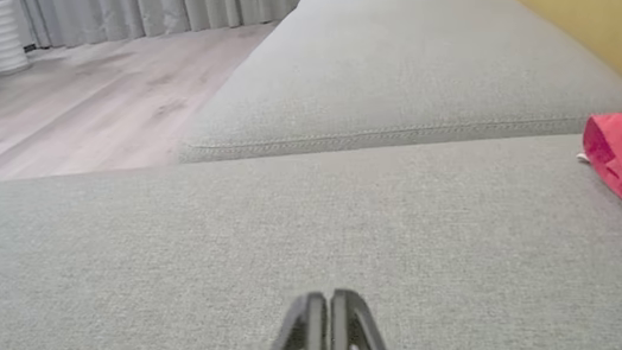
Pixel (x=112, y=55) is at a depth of 336.1 cm.
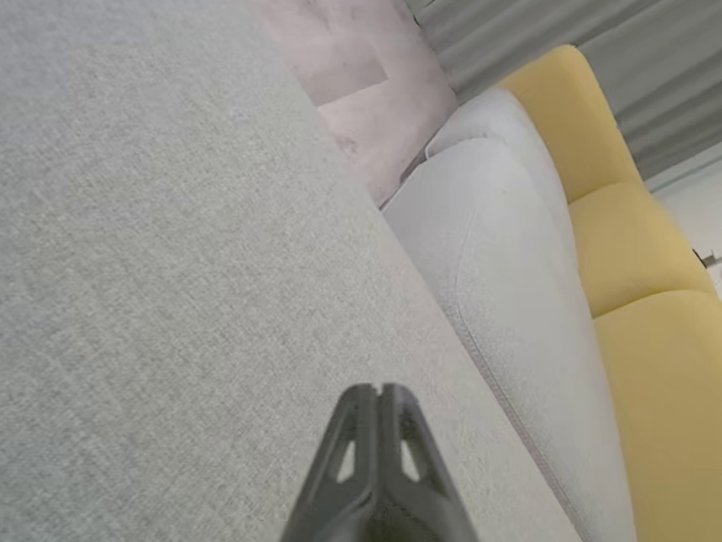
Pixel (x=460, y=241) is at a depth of 78.4 cm.
